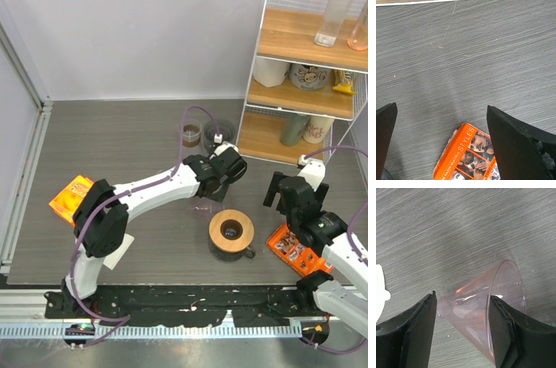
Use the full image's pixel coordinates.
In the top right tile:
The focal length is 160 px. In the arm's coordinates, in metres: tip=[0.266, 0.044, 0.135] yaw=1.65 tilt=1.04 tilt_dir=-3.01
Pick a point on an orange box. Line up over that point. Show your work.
Orange box: at (467, 153)
Going straight down, the gripper lands at: (449, 112)
Error right in the image ≈ 0.028 m
Error up in the image ≈ -0.061 m
Image right, in the arm's axes = (cos(yaw), sin(yaw)) = (cos(1.65), sin(1.65)) = (-0.079, 0.997)
Image up, in the arm's axes = (-sin(yaw), cos(yaw)) = (-0.997, -0.079)
Move = error right * image right + error up * image up = 0.028 * (-0.079, 0.997) + (-0.061) * (-0.997, -0.079) = (0.059, 0.033) m
New position = tip + move = (0.266, 0.044) + (0.059, 0.033) = (0.325, 0.077) m
Length of the move = sqrt(0.059^2 + 0.033^2) = 0.068 m
Lined up already (within 0.02 m)? 0.068 >= 0.02, so no
